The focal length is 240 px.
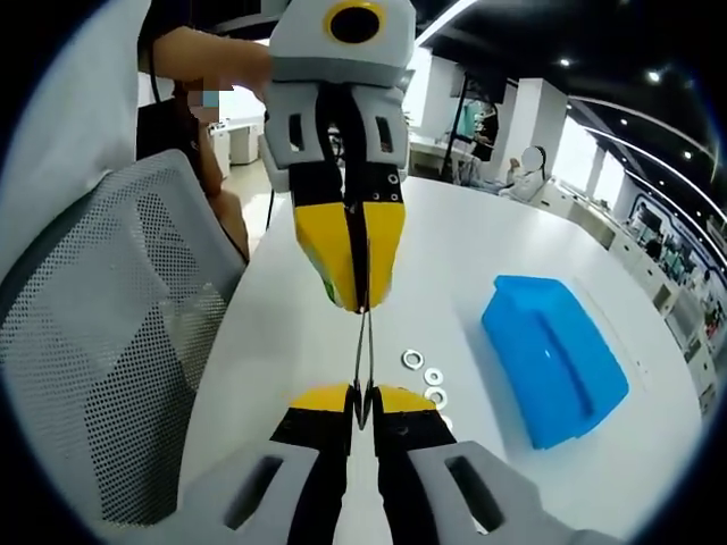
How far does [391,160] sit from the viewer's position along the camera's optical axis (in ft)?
0.353

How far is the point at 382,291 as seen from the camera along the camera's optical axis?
10.3 cm

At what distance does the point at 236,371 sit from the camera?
153 millimetres

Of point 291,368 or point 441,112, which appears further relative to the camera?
point 441,112

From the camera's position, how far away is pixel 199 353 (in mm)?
178

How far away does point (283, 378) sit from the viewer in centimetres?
15.7

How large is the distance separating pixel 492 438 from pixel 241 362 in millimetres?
201

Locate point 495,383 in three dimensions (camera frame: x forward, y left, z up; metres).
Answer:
(0.172, -0.113, -0.091)

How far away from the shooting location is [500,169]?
144.10 inches

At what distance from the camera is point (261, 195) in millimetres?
2299

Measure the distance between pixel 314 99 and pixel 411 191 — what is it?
48.7 centimetres

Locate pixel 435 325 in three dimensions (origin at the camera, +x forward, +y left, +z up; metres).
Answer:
(0.220, -0.067, -0.045)

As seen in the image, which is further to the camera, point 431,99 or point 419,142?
point 431,99

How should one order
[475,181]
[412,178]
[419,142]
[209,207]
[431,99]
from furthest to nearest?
[431,99] → [475,181] → [419,142] → [412,178] → [209,207]

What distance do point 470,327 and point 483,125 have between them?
1.933 m

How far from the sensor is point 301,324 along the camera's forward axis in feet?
0.659

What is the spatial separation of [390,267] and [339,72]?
11.0 cm
